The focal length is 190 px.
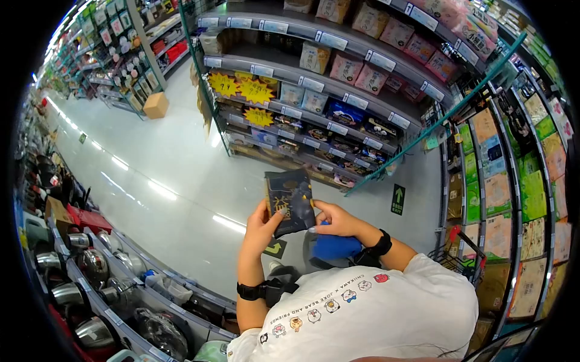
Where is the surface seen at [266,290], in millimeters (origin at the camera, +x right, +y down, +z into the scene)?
(-61, 226, 329)

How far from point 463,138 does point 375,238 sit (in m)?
2.030

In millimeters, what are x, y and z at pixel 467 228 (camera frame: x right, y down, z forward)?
(1361, 381, 975)

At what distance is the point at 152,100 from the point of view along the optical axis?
1404 millimetres

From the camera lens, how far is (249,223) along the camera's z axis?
350 mm

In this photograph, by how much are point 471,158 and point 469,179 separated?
11.09 inches

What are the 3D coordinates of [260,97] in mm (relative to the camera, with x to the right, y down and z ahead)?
(-162, -368, 760)

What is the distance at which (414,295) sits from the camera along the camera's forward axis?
0.166m

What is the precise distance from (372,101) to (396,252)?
0.520 m

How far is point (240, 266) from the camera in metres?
0.328

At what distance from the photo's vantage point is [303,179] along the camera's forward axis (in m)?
0.380

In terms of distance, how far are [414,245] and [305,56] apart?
2.028 m

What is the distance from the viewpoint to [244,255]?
12.89 inches

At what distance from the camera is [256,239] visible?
33.1 centimetres

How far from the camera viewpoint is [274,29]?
1.385ft

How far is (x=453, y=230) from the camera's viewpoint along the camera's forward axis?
0.580 m

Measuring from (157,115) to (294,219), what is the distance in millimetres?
2140
